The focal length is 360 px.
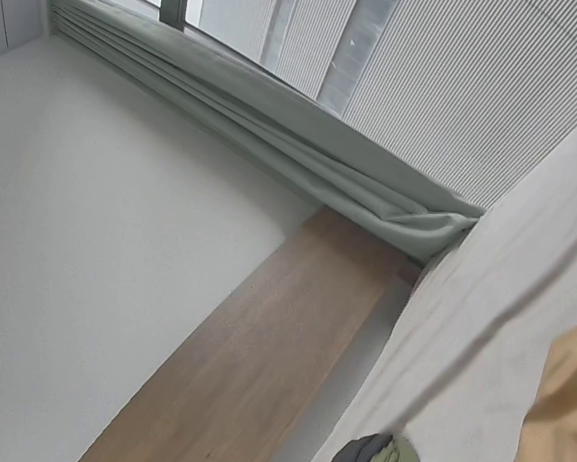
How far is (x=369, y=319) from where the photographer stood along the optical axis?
1.144 meters

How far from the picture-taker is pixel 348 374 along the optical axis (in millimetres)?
1012

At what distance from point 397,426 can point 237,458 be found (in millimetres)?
524

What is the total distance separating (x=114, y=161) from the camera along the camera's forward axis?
4.570ft

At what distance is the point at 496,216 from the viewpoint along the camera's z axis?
0.874 metres

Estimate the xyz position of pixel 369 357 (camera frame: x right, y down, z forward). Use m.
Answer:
(0.250, 0.395, 1.059)

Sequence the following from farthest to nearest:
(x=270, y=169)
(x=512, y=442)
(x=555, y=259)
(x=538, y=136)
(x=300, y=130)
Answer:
(x=270, y=169) > (x=300, y=130) > (x=538, y=136) > (x=555, y=259) > (x=512, y=442)

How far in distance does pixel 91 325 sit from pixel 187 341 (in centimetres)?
29.9

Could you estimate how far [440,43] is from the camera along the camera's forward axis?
954 mm

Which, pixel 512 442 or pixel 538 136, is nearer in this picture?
pixel 512 442

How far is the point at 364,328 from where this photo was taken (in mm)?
1122

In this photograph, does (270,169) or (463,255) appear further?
(270,169)

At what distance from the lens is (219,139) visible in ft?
5.118

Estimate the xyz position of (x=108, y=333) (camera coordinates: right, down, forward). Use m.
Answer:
(-0.537, 0.274, 0.990)

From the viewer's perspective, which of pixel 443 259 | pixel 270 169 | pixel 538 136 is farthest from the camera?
pixel 270 169

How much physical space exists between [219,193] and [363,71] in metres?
0.671

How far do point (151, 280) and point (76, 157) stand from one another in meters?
0.661

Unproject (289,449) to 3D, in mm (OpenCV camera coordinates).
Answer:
(-17, 577, 848)

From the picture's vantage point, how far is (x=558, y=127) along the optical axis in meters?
0.820

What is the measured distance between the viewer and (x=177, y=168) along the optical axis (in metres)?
1.422

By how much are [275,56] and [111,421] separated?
132.0 centimetres

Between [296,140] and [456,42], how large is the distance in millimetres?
614

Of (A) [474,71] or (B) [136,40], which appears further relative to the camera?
(B) [136,40]
